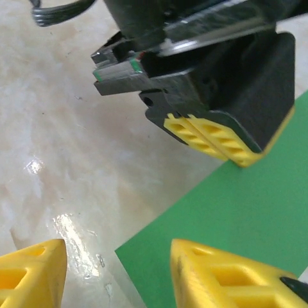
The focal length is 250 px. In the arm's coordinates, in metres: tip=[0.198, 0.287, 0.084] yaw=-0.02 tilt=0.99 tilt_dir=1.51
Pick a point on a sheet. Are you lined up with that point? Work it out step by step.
Sheet: at (245, 224)
Spot straight below the gripper: (109, 274)
Error right in the picture ≈ 0.082 m
Error up in the picture ≈ 0.025 m
Picture right, in the arm's axes = (cos(yaw), sin(yaw)) = (cos(-0.02), sin(-0.02)) = (1.000, -0.020)
Picture up, in the arm's axes = (-sin(yaw), cos(yaw)) = (0.020, 1.000)
Move = error right × picture right + error up × picture up = 0.082 × (1.000, -0.020) + 0.025 × (0.020, 1.000) = (0.083, 0.023) m
Goal = tip + move = (0.198, 0.287) + (0.083, 0.023) = (0.281, 0.310) m
Distance to move = √(0.083² + 0.023²) = 0.086 m
Lined up (within 0.02 m)? 0.086 ≥ 0.02, so no
